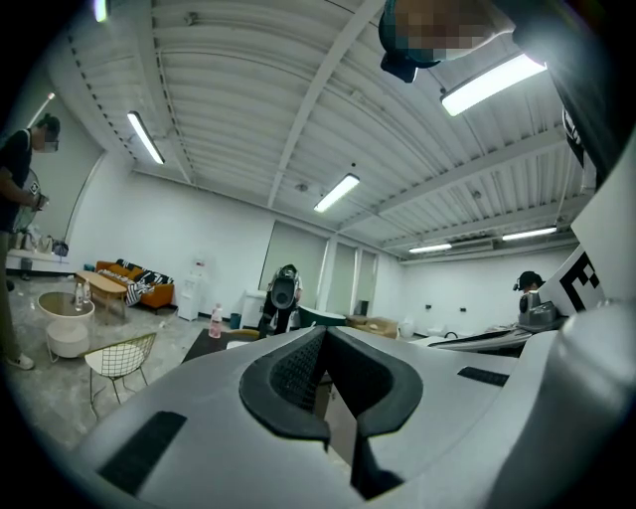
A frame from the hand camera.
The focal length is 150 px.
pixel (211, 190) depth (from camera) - 266.8 cm
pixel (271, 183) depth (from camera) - 258.2 cm
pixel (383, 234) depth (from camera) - 395.5 cm
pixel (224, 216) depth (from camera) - 291.7 cm
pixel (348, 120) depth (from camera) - 124.9 cm
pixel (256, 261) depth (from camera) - 314.0 cm
